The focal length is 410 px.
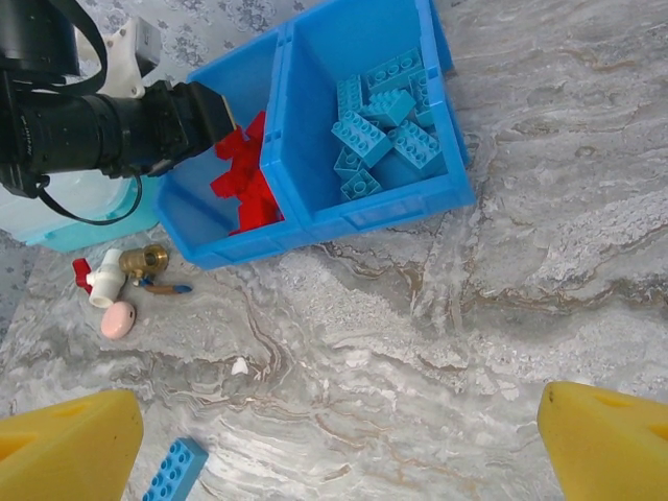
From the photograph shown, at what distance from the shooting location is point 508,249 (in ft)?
1.100

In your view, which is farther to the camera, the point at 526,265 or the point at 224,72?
the point at 224,72

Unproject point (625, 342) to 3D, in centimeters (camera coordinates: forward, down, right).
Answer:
(27.0, 6.2, 19.5)

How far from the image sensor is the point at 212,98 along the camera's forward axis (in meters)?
0.361

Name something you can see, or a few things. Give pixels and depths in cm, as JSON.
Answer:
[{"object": "red-and-white valve", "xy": [99, 280], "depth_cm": 54.6}, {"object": "pink disc", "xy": [117, 323], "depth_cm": 51.8}, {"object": "brass fitting", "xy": [147, 261], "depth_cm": 53.2}]

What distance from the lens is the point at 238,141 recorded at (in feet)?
1.649

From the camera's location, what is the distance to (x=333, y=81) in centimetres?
48.7

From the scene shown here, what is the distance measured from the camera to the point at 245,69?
0.485m

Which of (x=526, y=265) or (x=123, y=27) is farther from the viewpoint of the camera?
(x=123, y=27)

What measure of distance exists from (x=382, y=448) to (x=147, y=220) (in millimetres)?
460

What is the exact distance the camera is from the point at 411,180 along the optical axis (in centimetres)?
40.4

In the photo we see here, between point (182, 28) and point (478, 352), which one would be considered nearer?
point (478, 352)

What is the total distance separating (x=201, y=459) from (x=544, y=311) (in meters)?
0.331

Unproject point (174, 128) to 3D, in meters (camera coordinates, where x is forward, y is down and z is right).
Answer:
(0.335, -0.101, -0.133)

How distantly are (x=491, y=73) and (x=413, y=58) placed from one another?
0.286 feet

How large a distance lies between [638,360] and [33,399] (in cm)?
70.5

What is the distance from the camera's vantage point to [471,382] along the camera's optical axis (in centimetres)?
30.6

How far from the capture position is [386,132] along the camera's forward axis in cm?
43.3
